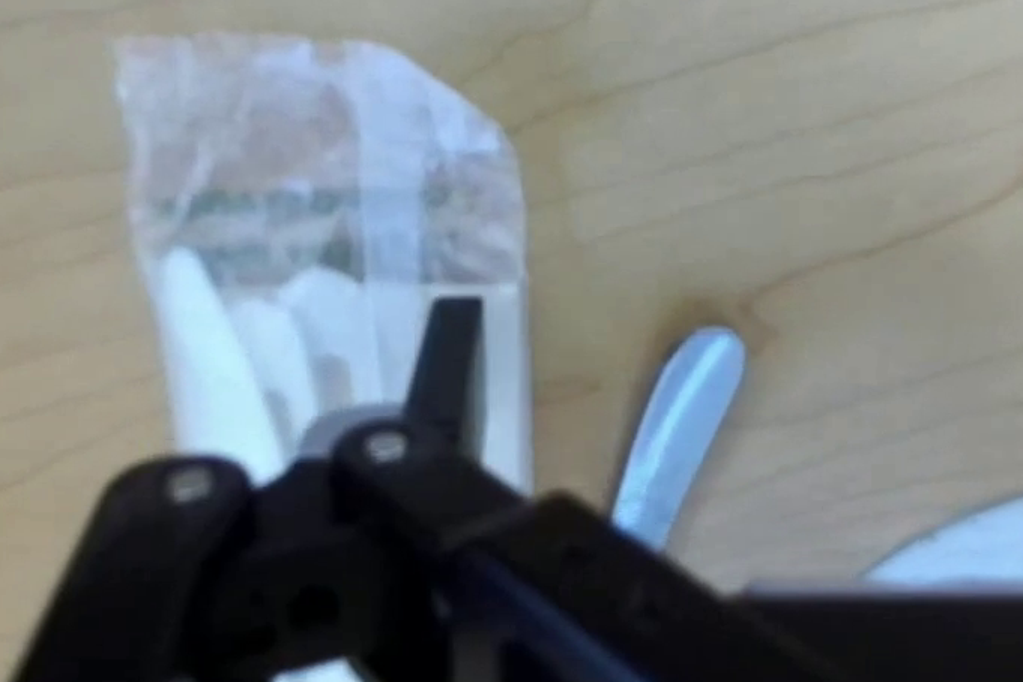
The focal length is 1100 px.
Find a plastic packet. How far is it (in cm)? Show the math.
Location: (274, 123)
Edges: (142, 269), (525, 255)
Size in pixels = sqrt((525 - 142)**2 + (269 - 255)**2) = 383 px
Real size ~ 5.7 cm
Depth = focal length * real size / size in pixels = 1100 * 5.7 / 383 = 16.4 cm
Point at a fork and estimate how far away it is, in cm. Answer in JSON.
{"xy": [678, 437], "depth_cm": 18.3}
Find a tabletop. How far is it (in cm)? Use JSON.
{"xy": [875, 63], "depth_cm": 16.8}
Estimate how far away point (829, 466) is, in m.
0.19
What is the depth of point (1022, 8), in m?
0.17
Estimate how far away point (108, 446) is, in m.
0.17
